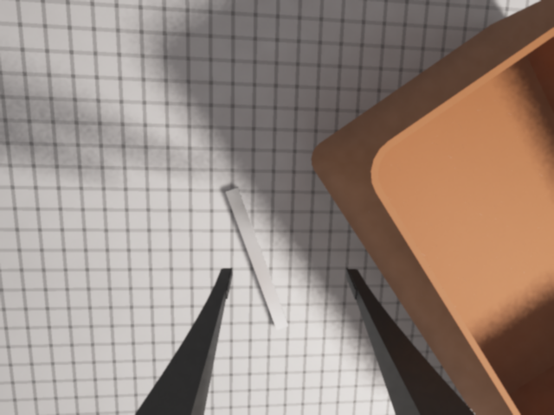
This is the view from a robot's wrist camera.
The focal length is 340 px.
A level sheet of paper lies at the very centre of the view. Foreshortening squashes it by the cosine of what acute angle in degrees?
12°
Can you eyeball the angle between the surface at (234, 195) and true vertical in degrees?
89°
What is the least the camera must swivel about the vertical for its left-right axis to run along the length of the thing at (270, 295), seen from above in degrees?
71°
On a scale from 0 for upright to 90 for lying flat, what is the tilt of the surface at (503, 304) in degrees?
90°
